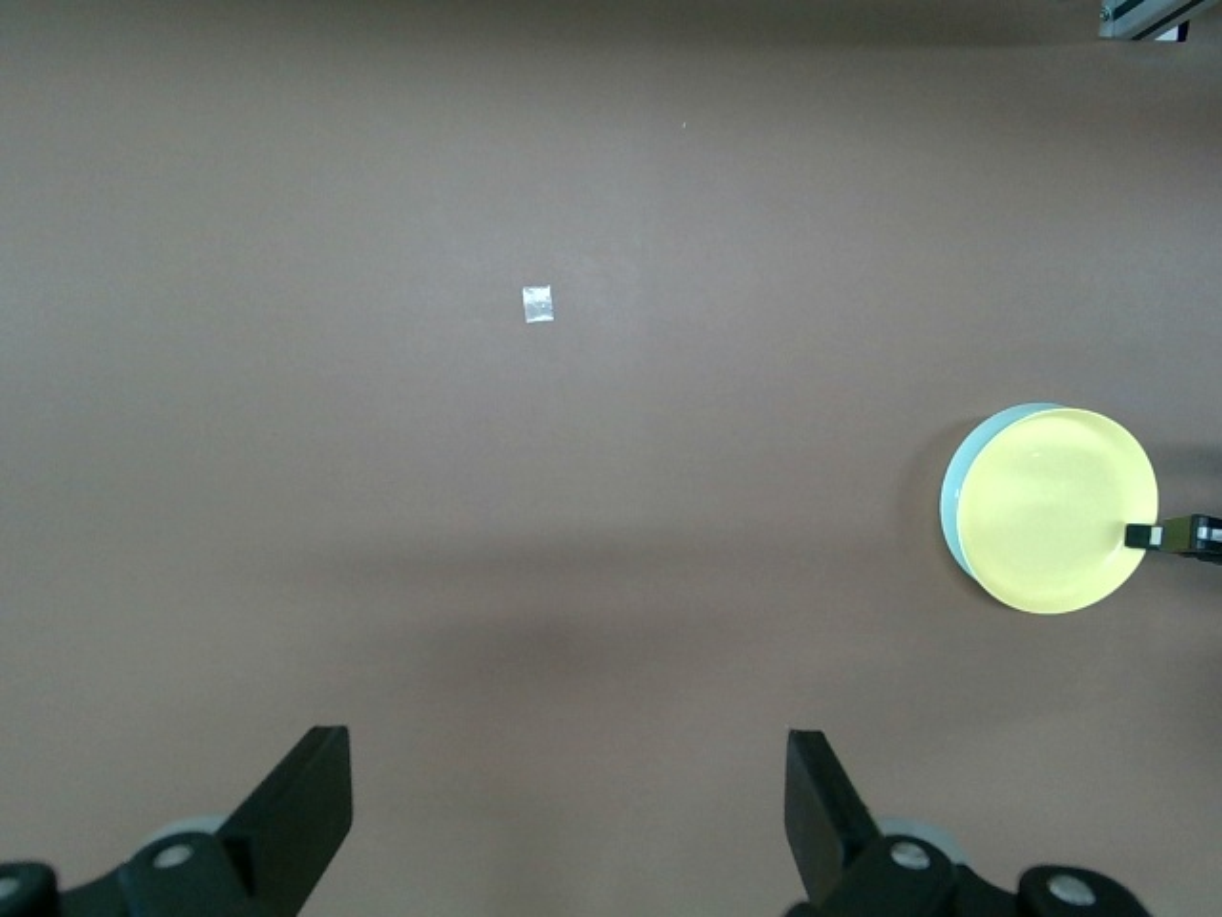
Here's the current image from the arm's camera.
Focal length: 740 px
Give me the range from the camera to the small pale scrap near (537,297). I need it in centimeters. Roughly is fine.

Somewhere near 60 cm.

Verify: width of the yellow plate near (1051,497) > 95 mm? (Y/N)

Y.

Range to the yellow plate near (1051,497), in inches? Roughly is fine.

It's 24 in away.

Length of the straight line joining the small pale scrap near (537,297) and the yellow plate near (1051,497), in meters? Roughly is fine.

My estimate is 0.45 m.

